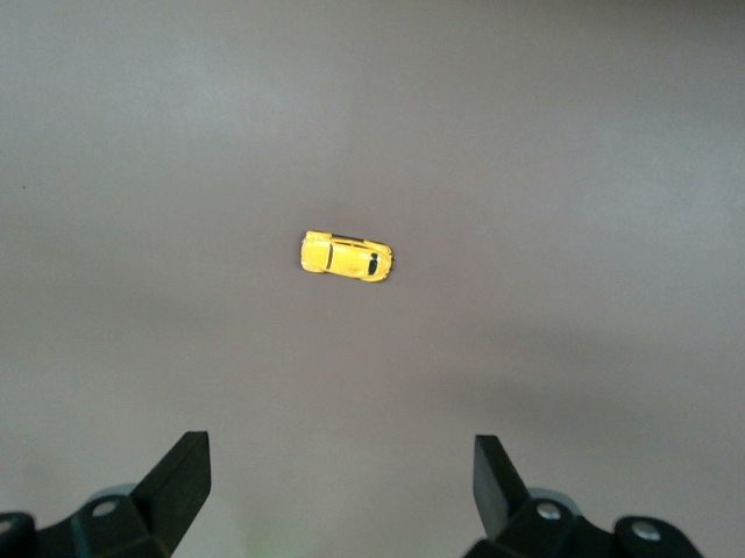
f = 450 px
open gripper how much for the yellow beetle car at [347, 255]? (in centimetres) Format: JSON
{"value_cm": 4.4}

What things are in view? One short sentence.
A small yellow toy car lies on a plain grey surface, with two black gripper fingers at the bottom edge.

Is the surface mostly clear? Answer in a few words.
Yes, it's mostly clear.

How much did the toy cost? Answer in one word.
Unknown

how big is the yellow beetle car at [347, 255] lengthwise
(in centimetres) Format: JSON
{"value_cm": 10.9}

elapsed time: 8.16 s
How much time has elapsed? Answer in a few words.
8.16 seconds

